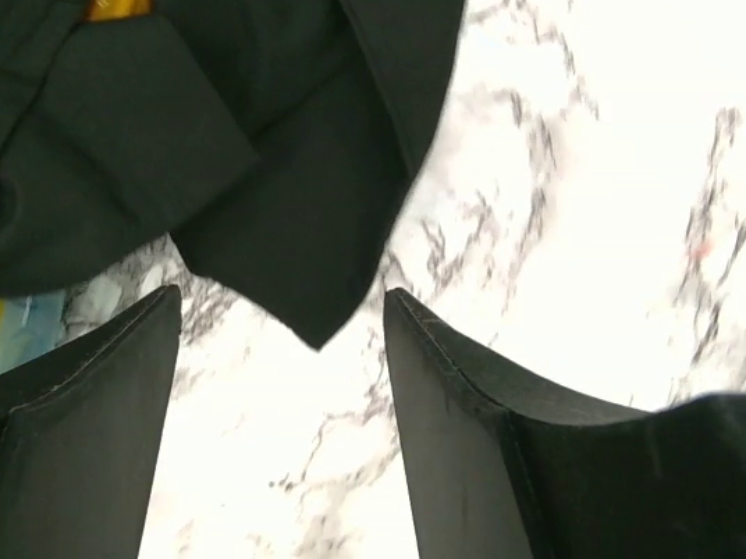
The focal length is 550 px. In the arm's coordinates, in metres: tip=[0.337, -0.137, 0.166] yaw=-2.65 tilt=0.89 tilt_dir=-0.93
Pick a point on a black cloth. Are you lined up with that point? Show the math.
Black cloth: pixel (252, 120)
Going straight down, the gripper lands at: (343, 268)
Gap right in the picture ~ -0.043 m
Gap up in the picture ~ 0.076 m
Picture right, in the arm's axes = (cos(yaw), sin(yaw)) = (cos(-2.65), sin(-2.65)) = (-0.882, -0.472)
Picture up, in the arm's axes = (-sin(yaw), cos(yaw)) = (0.472, -0.882)
Move = gap right * picture right + gap up * picture up = -0.043 * (-0.882, -0.472) + 0.076 * (0.472, -0.882) = (0.074, -0.047) m
Goal = tip + move = (0.337, -0.137) + (0.074, -0.047) = (0.411, -0.184) m
Length of the move = sqrt(0.074**2 + (-0.047)**2) = 0.088 m
Lined up (within 0.02 m)? 0.088 >= 0.02, so no
